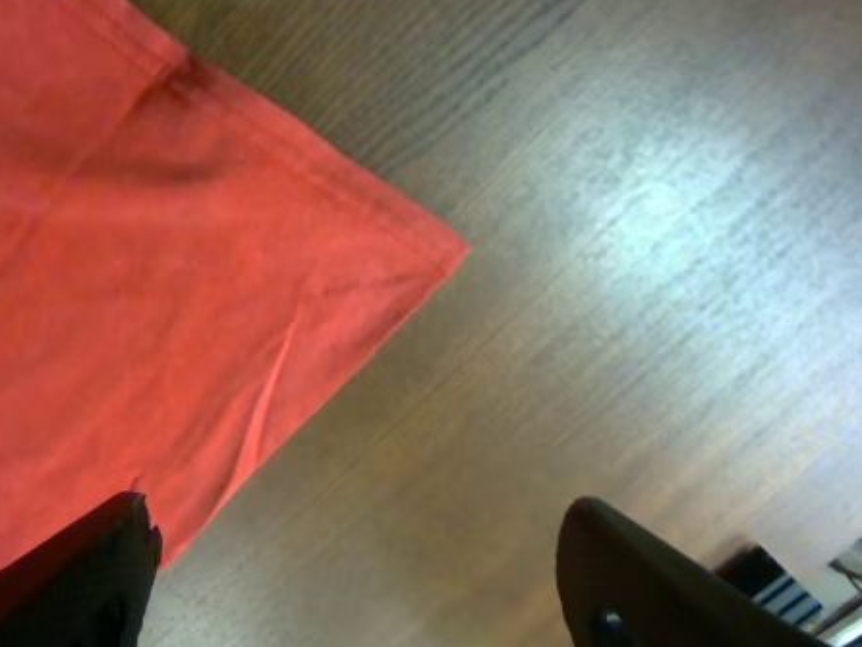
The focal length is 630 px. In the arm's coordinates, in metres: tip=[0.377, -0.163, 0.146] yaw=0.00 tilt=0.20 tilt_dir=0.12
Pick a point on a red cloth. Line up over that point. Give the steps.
Red cloth: at (82, 271)
Where the gripper would land: (273, 232)
Offset right in the image ~ -0.069 m
Offset up in the image ~ -0.011 m
Image right, in the arm's axes = (cos(yaw), sin(yaw)) = (cos(0.00), sin(0.00)) = (1.000, 0.000)
Image up, in the arm's axes = (-sin(yaw), cos(yaw)) = (0.000, 1.000)
Move = offset right * image right + offset up * image up = -0.069 * (1.000, 0.000) + (-0.011) * (0.000, 1.000) = (-0.069, -0.011) m
Goal = tip + move = (0.377, -0.163) + (-0.069, -0.011) = (0.308, -0.174) m
Length of the move = sqrt((-0.069)**2 + (-0.011)**2) = 0.070 m
Lined up to begin with (within 0.02 m)? 0.070 >= 0.02, so no
